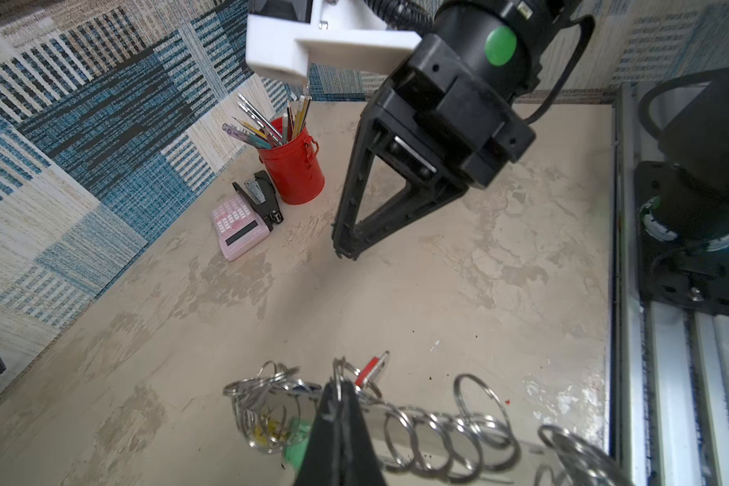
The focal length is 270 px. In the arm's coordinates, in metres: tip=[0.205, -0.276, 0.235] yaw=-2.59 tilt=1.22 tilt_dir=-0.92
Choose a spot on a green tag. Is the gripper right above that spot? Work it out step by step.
Green tag: at (501, 39)
Where the gripper would land: (400, 462)
Gap right in the image ≈ 0.094 m
Gap up in the image ≈ 0.123 m
Image right, in the arm's axes = (cos(yaw), sin(yaw)) = (cos(-2.59), sin(-2.59)) = (-0.852, -0.524)
Image up, in the arm's axes = (-sin(yaw), cos(yaw)) = (0.524, -0.852)
Move = gap right · image right + gap up · image up = 0.094 · (-0.852, -0.524) + 0.123 · (0.524, -0.852) = (-0.016, -0.154) m
Goal = tip + move = (0.205, -0.276) + (-0.016, -0.154) = (0.189, -0.430) m
Length of the move = √((-0.016)² + (-0.154)²) = 0.155 m
Lined up (within 0.02 m)? 0.155 ≥ 0.02, so no
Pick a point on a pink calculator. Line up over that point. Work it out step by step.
Pink calculator: at (240, 227)
Where the gripper would land: (400, 462)
Gap right in the image ≈ -0.228 m
Gap up in the image ≈ 0.318 m
Image right, in the arm's axes = (cos(yaw), sin(yaw)) = (cos(-2.59), sin(-2.59)) = (-0.852, -0.524)
Image up, in the arm's axes = (-sin(yaw), cos(yaw)) = (0.524, -0.852)
Move = gap right · image right + gap up · image up = -0.228 · (-0.852, -0.524) + 0.318 · (0.524, -0.852) = (0.361, -0.151) m
Goal = tip + move = (0.205, -0.276) + (0.361, -0.151) = (0.566, -0.427) m
Length of the move = √(0.361² + (-0.151)²) = 0.391 m
Lined up to begin with (within 0.02 m)? 0.391 ≥ 0.02, so no
